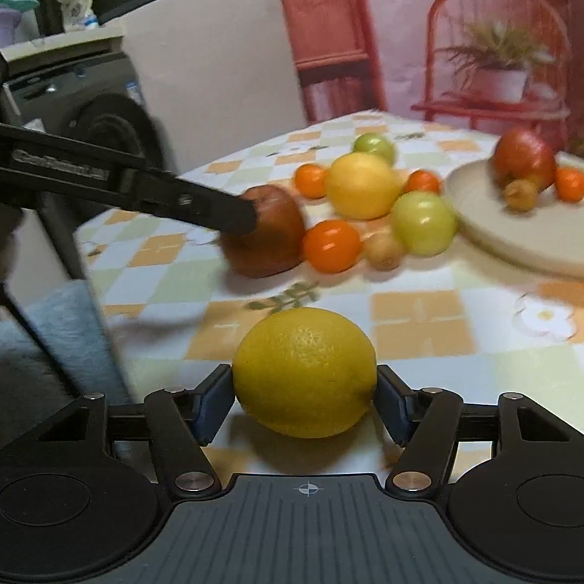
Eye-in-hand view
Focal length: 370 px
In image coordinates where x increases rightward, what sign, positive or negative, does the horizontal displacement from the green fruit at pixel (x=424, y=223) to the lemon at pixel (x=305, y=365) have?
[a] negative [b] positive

a

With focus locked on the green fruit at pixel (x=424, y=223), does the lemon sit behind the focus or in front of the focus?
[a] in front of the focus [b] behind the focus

a

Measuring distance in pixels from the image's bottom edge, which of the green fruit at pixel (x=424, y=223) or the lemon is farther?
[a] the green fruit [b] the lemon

a

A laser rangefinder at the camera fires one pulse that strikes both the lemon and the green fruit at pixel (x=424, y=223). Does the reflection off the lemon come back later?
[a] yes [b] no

b

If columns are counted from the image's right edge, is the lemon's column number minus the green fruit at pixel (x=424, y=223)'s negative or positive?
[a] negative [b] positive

b

